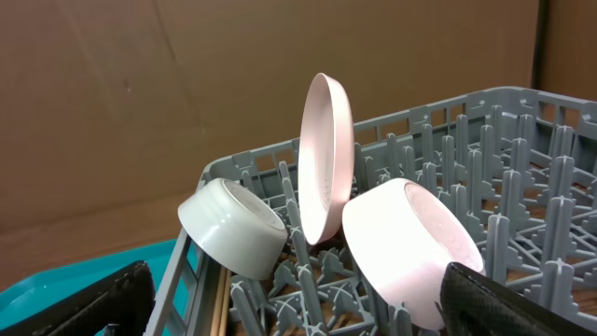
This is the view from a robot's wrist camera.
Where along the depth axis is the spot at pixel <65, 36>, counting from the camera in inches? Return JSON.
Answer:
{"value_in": 19.9}
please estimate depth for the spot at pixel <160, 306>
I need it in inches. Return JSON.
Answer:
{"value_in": 8.4}
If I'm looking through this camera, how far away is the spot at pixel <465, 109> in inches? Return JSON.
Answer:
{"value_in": 18.5}
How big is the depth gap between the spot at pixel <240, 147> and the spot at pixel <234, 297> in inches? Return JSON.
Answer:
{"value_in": 15.2}
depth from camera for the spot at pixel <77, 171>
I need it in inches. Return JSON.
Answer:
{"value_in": 24.1}
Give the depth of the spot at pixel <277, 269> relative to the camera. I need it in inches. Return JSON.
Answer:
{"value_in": 12.6}
